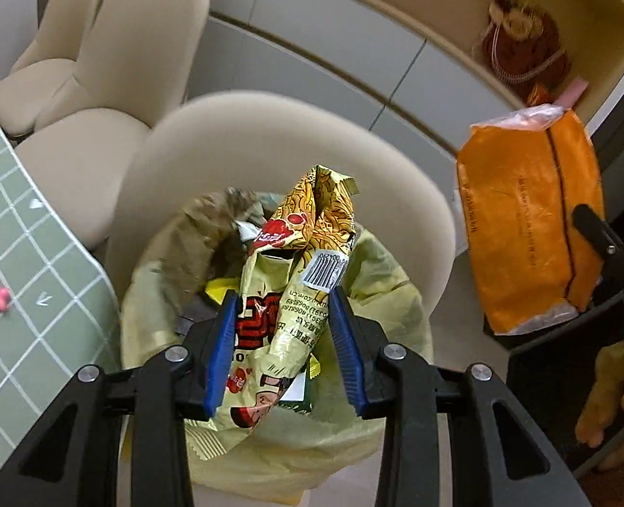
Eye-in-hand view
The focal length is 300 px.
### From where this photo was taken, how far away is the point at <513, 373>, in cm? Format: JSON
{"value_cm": 139.3}

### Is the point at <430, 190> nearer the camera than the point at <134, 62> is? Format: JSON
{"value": true}

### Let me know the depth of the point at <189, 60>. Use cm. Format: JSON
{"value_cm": 53.1}

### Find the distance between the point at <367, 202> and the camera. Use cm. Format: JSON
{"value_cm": 27.9}

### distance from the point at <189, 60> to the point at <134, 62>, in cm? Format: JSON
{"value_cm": 20.4}

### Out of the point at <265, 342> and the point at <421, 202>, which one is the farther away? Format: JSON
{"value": "point at <421, 202>"}

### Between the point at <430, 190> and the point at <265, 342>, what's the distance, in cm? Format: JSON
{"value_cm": 24.2}

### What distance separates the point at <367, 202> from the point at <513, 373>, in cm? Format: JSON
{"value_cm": 181.4}

